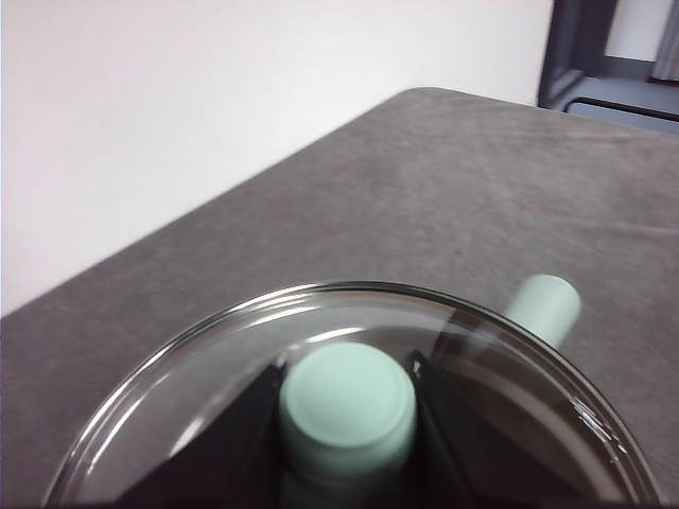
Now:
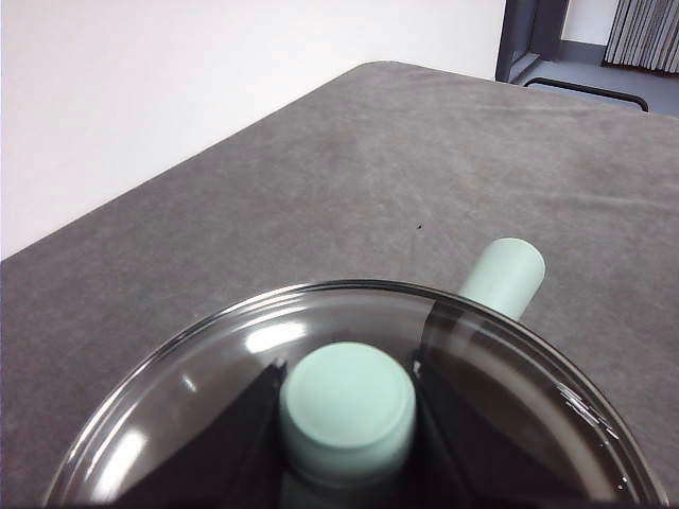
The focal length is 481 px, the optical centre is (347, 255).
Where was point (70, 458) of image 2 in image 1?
moved
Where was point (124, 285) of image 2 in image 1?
[182, 303]
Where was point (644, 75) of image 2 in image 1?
out of view
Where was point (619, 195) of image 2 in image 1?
[659, 225]
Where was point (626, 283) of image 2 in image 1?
[664, 315]
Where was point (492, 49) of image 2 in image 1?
[535, 68]
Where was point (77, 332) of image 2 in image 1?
[141, 345]
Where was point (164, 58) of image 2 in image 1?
[222, 92]
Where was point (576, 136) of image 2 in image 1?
[617, 163]
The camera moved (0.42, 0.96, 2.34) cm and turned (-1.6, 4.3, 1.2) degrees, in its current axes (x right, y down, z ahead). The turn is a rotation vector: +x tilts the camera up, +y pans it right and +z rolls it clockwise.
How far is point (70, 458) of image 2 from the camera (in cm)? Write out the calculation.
Same point in image 1: it moved, so can't triangulate
Estimated depth ≈ 13.2 cm
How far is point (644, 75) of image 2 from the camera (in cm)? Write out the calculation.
Same point in image 1: out of view, so can't triangulate
Estimated depth ≈ 274.8 cm
